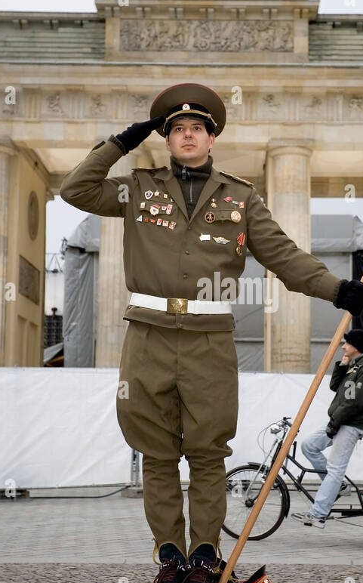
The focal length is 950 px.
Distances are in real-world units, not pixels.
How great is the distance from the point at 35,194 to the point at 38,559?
86.1 ft

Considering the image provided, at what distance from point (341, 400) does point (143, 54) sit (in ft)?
74.5

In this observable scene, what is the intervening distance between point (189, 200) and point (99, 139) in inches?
966

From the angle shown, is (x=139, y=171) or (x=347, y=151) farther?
(x=347, y=151)

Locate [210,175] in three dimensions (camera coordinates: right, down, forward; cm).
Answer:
(12, -46, 382)

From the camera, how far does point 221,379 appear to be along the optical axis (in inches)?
140

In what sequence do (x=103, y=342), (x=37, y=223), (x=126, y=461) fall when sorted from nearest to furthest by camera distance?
(x=126, y=461)
(x=103, y=342)
(x=37, y=223)

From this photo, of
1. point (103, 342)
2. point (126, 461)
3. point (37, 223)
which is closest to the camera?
point (126, 461)

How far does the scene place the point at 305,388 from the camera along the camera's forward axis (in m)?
14.1

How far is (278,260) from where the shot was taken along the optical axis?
3.79m

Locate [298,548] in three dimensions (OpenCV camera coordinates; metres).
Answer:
(0.93, 2.05, 7.44)

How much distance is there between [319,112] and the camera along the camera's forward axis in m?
28.2

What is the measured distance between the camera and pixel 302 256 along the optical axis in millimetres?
3746

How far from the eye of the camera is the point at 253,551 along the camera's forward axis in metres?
7.14

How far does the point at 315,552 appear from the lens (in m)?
7.18

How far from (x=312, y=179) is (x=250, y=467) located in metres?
25.6

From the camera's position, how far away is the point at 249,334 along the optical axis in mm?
33881

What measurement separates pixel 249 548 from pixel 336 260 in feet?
90.8

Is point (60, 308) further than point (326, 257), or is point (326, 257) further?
point (60, 308)

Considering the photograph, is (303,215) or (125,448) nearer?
(125,448)

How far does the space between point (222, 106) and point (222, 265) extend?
0.69 meters

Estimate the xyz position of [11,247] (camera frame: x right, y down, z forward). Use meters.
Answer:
(-5.09, -1.32, 28.89)

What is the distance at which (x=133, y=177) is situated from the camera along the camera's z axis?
380 centimetres
